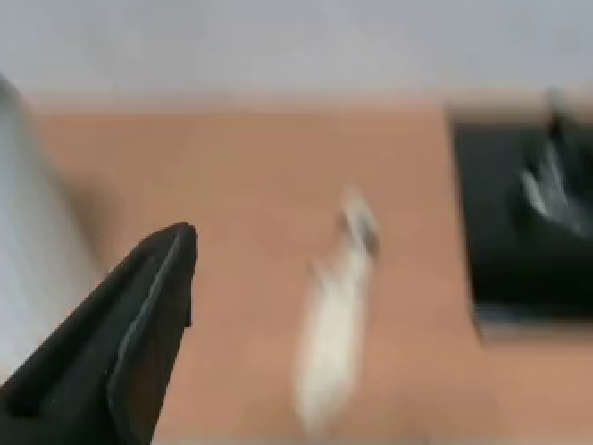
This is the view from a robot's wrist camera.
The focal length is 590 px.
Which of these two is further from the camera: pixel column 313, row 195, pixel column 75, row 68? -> Pixel column 75, row 68
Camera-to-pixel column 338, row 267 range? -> About 55.6cm
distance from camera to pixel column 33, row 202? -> About 45.4cm
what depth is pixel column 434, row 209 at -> About 62.5cm
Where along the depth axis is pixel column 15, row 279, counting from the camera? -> About 44.7cm
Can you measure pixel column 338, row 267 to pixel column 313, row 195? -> About 14.0cm
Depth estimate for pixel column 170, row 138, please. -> About 83.2cm
